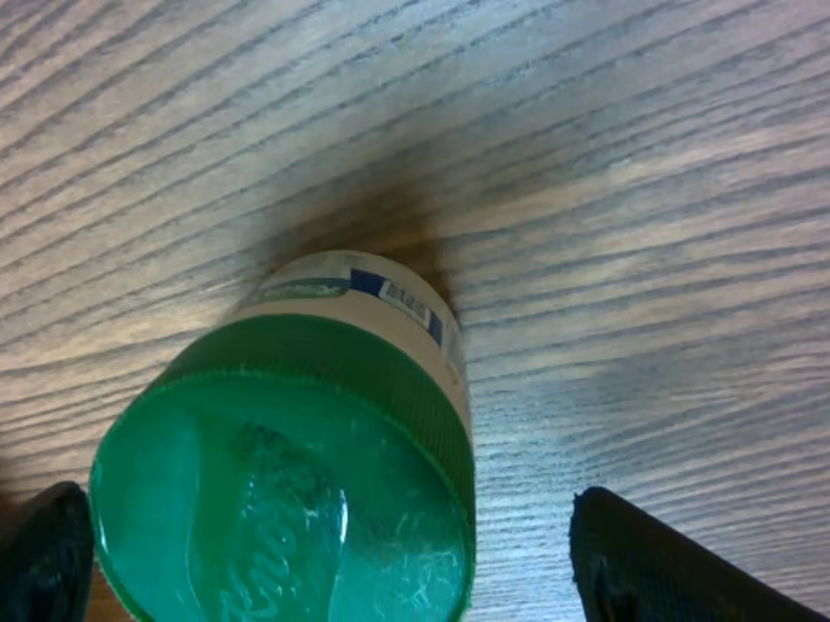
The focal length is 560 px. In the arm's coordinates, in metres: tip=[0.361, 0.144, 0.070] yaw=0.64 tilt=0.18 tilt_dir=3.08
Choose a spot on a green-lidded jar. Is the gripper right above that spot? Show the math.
Green-lidded jar: pixel (284, 474)
Going straight down, the gripper lands at: (345, 514)
Gap right in the picture: about -0.008 m
Gap up in the picture: about 0.011 m
Picture right, in the arm's axes = (cos(yaw), sin(yaw)) = (cos(0.64), sin(0.64)) = (0.802, 0.597)
Picture up, in the arm's axes = (-sin(yaw), cos(yaw)) = (-0.597, 0.802)
Move = gap right * picture right + gap up * picture up = -0.008 * (0.802, 0.597) + 0.011 * (-0.597, 0.802) = (-0.013, 0.004) m
Target = tip + move = (0.361, 0.144) + (-0.013, 0.004) = (0.348, 0.148) m
Length of the move = sqrt((-0.013)^2 + 0.004^2) = 0.014 m
Lined up (within 0.02 m)? 0.014 < 0.02, so yes
